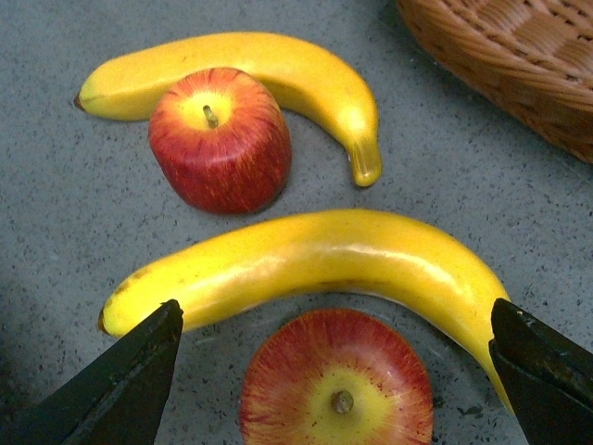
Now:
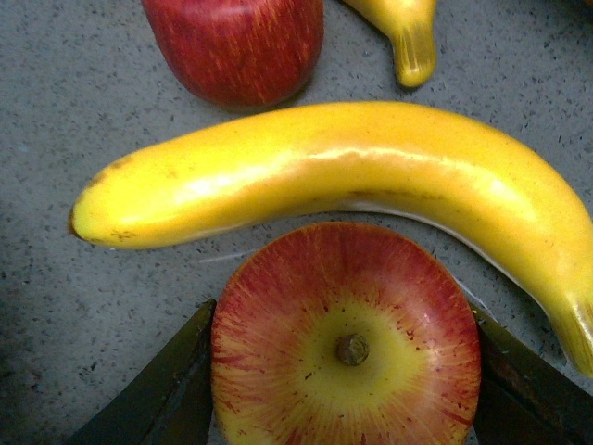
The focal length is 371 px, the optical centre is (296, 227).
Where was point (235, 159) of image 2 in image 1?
[229, 266]
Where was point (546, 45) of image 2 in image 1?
[470, 141]
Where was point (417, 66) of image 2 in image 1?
[367, 172]
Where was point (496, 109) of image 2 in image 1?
[435, 197]
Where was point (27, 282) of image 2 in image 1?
[61, 372]
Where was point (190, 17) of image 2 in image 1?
[190, 166]
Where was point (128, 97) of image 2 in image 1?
[138, 208]
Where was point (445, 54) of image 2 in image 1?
[391, 153]
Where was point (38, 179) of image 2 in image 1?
[67, 282]
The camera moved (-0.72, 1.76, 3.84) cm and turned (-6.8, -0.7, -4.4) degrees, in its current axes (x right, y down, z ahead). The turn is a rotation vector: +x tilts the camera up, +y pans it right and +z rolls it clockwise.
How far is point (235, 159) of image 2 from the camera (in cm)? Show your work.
Match in image 1: (229, 266)
Lens distortion: small
With the camera's turn undone = (229, 266) rotated by (6.8, 0.7, 4.4) degrees = (233, 217)
Disparity in y = 217 - 159 = 58 px
Pixels from centre = 217 - 227 = -10 px
Depth = (focal length * move down - pixels from centre * move ahead) / disparity = (371 * 1.76 - (-10) * 3.84) / 58 = (652.96 - (-38.4)) / 58 = 691.36 / 58 = 11.9 cm
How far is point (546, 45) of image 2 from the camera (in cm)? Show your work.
Match in image 1: (470, 141)
Lens distortion: small
With the camera's turn undone = (470, 141) rotated by (6.8, 0.7, 4.4) degrees = (490, 107)
Disparity in y = 107 - 45 = 62 px
Pixels from centre = 107 - 227 = -120 px
Depth = (focal length * move down - pixels from centre * move ahead) / disparity = (371 * 1.76 - (-120) * 3.84) / 62 = (652.96 - (-460.8)) / 62 = 1113.76 / 62 = 18.0 cm
